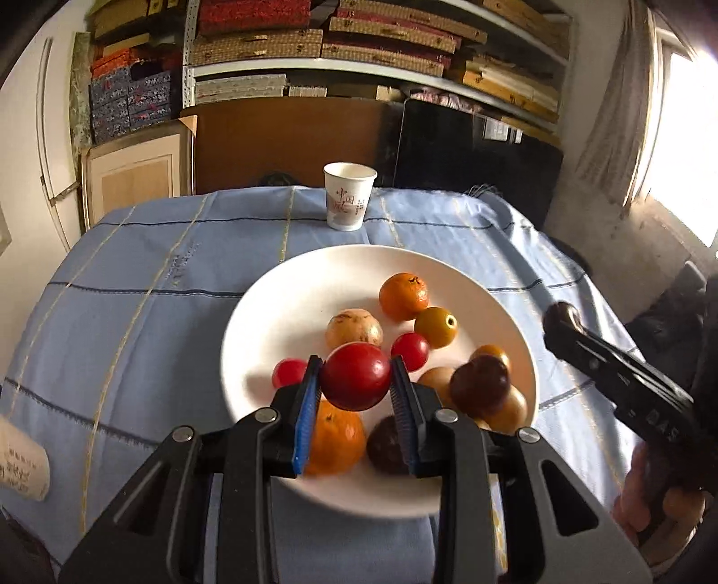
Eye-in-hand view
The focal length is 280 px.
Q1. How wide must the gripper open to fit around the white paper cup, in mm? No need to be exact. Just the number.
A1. 60

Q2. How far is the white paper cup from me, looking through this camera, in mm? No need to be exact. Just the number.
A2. 344

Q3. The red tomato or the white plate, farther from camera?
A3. white plate

